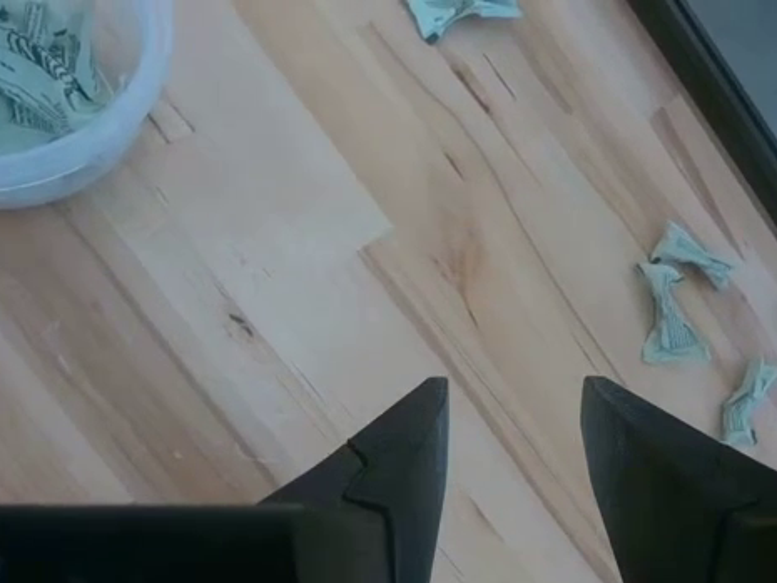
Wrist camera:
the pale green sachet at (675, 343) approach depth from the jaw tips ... 15.4 cm
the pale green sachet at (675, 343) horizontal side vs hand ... right
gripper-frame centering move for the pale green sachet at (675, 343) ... right by 9.6 cm; down by 6.0 cm
